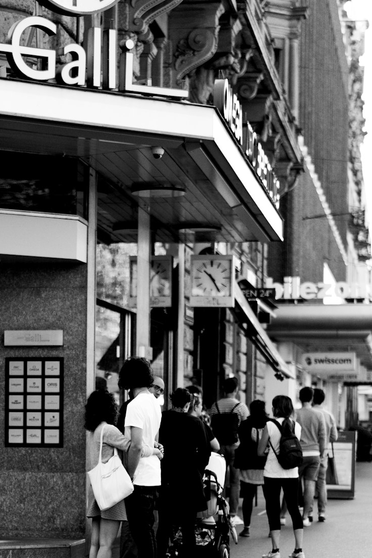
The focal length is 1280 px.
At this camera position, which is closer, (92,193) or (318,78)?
(92,193)

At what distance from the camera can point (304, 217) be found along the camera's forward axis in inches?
1730

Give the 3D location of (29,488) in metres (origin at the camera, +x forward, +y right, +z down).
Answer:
(12.98, -1.60, 2.13)

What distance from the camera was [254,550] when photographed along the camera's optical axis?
13987 mm

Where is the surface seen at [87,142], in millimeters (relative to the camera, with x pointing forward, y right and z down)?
(12256, -947, -1317)

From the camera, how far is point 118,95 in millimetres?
11478

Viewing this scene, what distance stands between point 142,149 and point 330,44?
45.4m

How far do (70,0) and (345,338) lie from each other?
25751mm

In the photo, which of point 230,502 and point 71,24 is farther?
point 230,502

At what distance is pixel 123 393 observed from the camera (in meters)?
16.9

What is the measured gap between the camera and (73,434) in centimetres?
1307

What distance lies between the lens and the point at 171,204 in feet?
52.2

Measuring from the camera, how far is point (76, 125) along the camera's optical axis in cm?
1137

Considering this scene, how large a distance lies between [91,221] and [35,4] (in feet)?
7.66

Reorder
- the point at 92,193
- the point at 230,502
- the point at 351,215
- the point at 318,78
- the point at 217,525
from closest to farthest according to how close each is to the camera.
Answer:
the point at 217,525 → the point at 92,193 → the point at 230,502 → the point at 318,78 → the point at 351,215

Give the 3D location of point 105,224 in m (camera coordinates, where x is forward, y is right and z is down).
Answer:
(15.15, -0.96, -0.65)

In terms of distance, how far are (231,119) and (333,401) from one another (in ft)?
152

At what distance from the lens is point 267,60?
81.9 feet

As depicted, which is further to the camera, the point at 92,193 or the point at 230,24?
the point at 230,24

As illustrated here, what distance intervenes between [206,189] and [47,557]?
15.5ft

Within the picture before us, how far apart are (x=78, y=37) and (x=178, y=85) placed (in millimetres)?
6132

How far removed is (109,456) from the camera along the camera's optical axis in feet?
31.4

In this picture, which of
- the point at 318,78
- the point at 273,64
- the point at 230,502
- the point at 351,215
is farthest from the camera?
the point at 351,215
